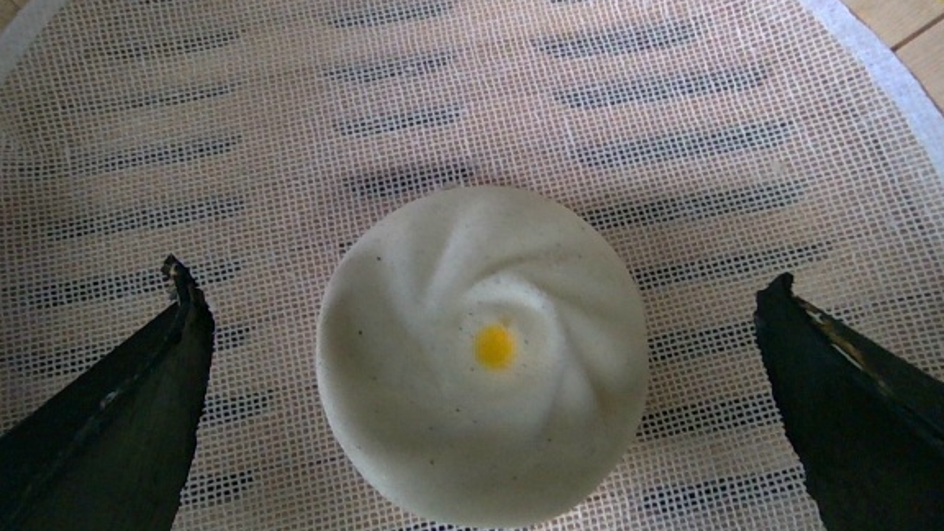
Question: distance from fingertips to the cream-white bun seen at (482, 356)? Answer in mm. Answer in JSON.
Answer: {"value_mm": 11}

